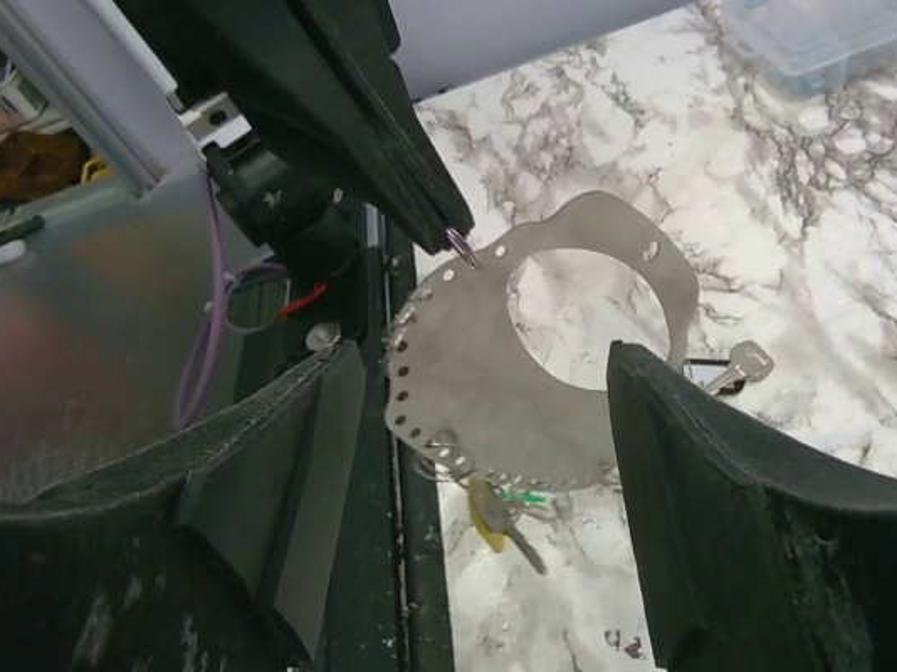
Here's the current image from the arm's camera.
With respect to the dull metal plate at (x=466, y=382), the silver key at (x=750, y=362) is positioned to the right in the frame.
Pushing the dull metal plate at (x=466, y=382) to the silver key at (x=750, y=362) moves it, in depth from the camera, farther
